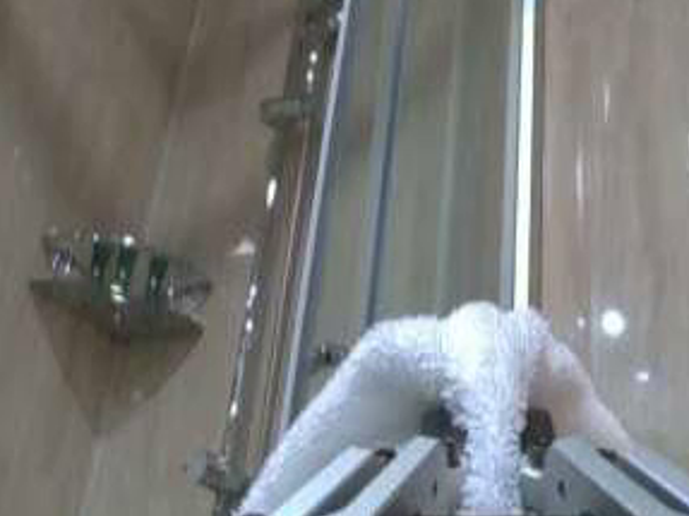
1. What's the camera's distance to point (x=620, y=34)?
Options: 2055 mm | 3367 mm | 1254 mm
1254 mm
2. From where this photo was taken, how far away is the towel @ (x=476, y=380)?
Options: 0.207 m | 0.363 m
0.207 m
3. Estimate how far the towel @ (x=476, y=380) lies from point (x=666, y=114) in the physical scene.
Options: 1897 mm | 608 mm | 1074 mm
1074 mm
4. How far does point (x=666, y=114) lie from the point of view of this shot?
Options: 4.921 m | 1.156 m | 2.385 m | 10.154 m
1.156 m
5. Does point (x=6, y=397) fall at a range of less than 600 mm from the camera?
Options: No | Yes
No
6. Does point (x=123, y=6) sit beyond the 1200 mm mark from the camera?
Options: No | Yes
Yes
